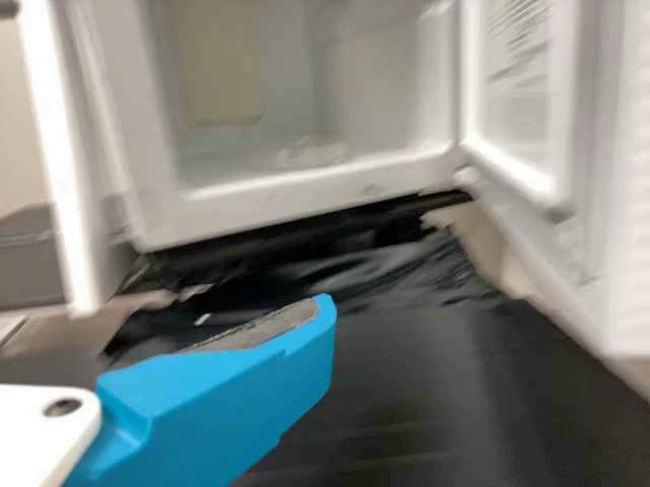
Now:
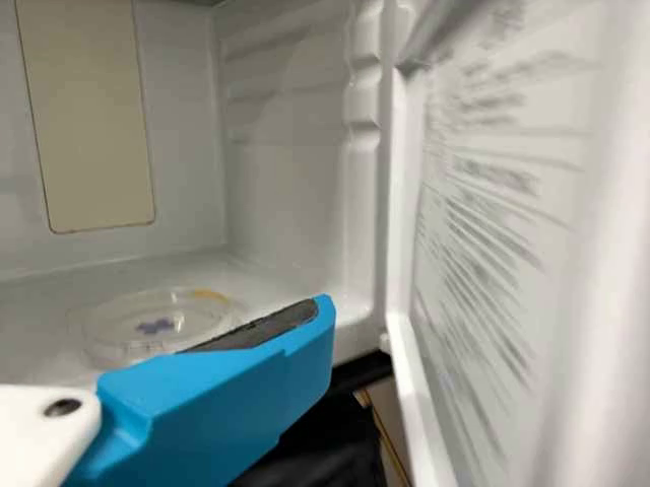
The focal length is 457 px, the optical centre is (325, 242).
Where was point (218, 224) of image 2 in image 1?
[309, 111]
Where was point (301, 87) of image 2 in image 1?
out of view
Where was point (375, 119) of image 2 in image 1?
out of view
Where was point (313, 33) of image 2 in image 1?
out of view
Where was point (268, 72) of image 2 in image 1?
out of view
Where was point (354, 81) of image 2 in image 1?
out of view
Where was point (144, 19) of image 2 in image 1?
out of view
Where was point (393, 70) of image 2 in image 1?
out of view
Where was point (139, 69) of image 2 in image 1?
out of view
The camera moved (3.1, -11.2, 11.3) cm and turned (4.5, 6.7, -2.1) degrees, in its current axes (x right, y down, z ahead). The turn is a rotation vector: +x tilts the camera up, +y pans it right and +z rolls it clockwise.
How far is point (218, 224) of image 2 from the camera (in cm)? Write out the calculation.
In image 1: (309, 111)
Lens distortion: small
Corrected for the turn = (309, 111) rotated by (-4.5, -6.7, 2.1) degrees = (260, 146)
Shift in y = 146 − 224 = -78 px
Pixels from centre = 146 − 242 = -96 px
Depth = (focal length × move down − pixels from centre × move ahead) / shift = (457 × (-11.2) − (-96) × 11.3) / (-78) = (-5118.4 − (-1084.8)) / (-78) = -4033.6 / (-78) = 51.7 cm
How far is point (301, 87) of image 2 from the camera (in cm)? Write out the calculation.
In image 1: out of view, so can't triangulate
Depth by eye ≈ 37.7 cm
